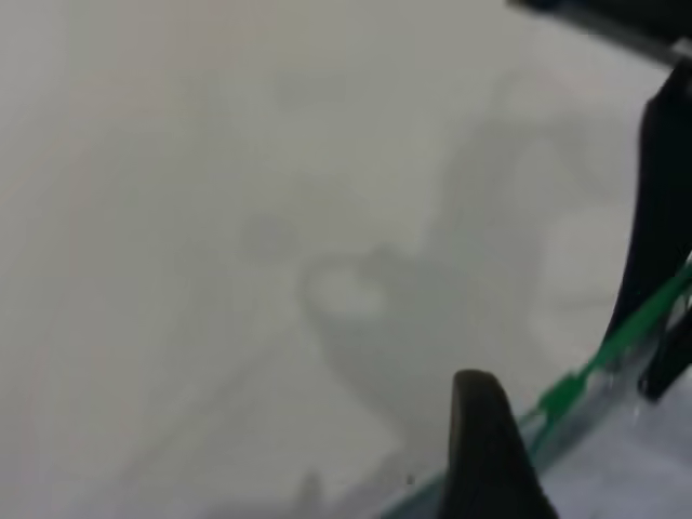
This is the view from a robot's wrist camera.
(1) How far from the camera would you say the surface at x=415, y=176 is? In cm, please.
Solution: Roughly 37.6cm.
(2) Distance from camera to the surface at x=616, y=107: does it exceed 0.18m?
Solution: Yep.
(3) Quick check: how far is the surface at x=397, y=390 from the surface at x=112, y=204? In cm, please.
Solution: Roughly 18.8cm.
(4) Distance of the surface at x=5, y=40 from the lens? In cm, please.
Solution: Roughly 40.4cm.
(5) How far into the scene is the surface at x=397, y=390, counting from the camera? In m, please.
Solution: Roughly 0.340m.
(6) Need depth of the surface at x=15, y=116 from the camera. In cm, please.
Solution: Roughly 38.9cm.
